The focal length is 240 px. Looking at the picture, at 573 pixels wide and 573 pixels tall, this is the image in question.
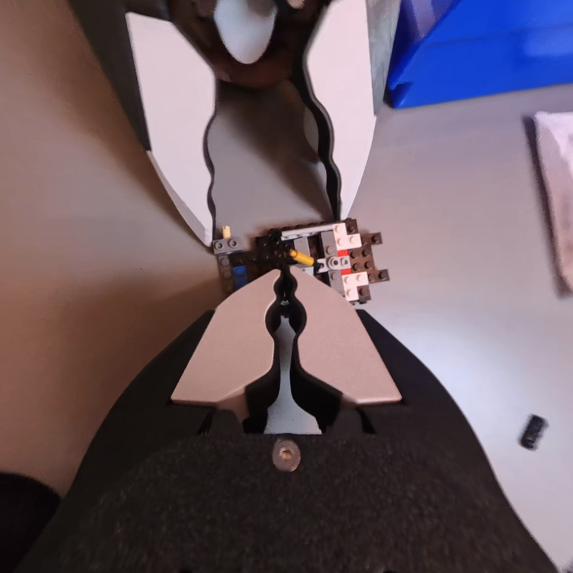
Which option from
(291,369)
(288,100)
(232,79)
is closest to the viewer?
(291,369)

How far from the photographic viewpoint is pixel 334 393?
0.215 feet

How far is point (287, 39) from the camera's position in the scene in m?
0.112

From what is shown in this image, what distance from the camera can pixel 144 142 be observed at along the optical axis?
9.9cm

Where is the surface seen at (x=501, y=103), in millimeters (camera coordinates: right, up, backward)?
(160, 136, -179)

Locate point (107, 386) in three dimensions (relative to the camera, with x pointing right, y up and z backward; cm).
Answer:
(-10.4, -5.8, -13.9)

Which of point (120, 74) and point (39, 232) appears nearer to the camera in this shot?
point (120, 74)

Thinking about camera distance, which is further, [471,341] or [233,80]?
[471,341]

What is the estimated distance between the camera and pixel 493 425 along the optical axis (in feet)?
0.534

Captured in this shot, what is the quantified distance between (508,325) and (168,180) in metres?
0.231

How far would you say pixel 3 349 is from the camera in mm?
135

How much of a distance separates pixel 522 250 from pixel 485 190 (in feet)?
0.166

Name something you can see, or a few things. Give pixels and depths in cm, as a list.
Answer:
- blue bin [483,49]: 12.8 cm

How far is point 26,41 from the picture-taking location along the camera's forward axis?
0.487ft

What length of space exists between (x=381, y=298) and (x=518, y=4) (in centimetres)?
14.8

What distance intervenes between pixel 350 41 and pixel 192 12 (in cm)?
6.2

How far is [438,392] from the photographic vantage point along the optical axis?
66 millimetres

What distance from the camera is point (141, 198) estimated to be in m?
0.149
